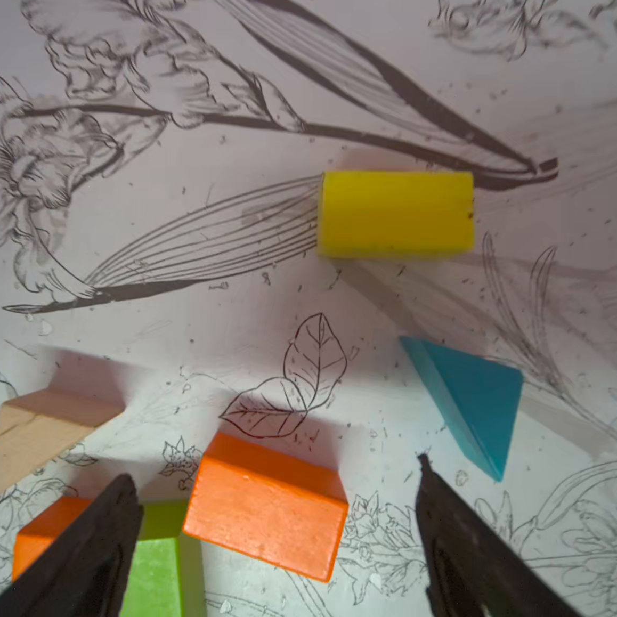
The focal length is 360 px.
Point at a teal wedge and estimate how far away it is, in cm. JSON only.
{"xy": [470, 400], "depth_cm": 14.0}
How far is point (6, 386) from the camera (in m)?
0.18
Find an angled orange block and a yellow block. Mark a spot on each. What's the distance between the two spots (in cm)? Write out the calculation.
Angled orange block: at (265, 518), depth ≈ 13.9 cm
Yellow block: at (397, 214), depth ≈ 14.5 cm
Difference across the image ≈ 12.3 cm
Depth difference = 14.5 - 13.9 = 0.6 cm
Distance = sqrt(difference across the image^2 + depth difference^2) = sqrt(12.3^2 + 0.6^2) = 12.3 cm
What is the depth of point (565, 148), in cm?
17.3
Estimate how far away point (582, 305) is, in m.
0.17
